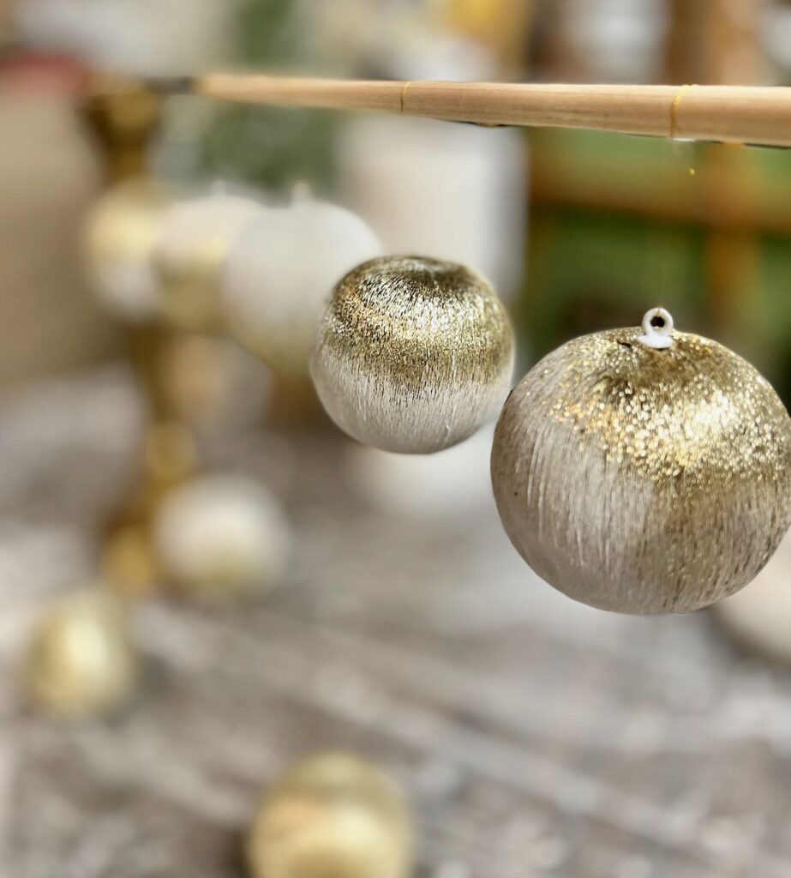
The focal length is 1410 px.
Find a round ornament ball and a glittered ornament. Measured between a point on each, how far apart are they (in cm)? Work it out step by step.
Round ornament ball: pixel (412, 355), depth ≈ 35.2 cm
Glittered ornament: pixel (644, 470), depth ≈ 31.6 cm
Difference in the image plane ≈ 5.9 cm
Depth difference = 35.2 − 31.6 = 3.6 cm
Distance = √(difference in the image plane² + depth difference²) = √(5.9² + 3.6²) = 6.9 cm
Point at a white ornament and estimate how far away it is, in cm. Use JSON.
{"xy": [290, 278], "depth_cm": 40.7}
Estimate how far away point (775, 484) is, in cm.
32.4
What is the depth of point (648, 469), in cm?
31.6
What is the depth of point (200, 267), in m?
0.47
